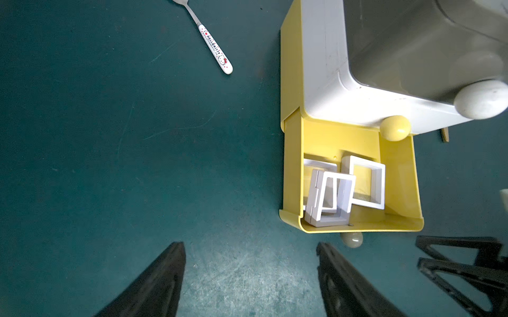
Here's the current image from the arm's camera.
Needed: the hand-frame displacement taking the fingertips to the spoon. Report lengths in cm. No need to be exact. Answer in JSON. Positive means right and down and forward.
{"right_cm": -4, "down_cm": -8, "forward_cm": 24}

